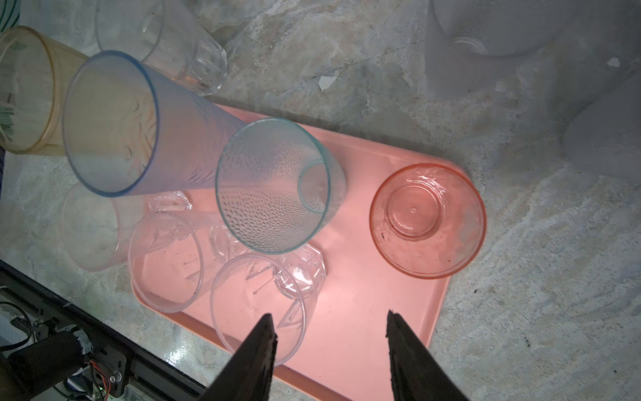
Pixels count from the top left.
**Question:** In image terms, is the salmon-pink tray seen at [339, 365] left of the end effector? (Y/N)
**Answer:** N.

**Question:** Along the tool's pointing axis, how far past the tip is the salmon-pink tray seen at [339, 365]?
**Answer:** 86 millimetres.

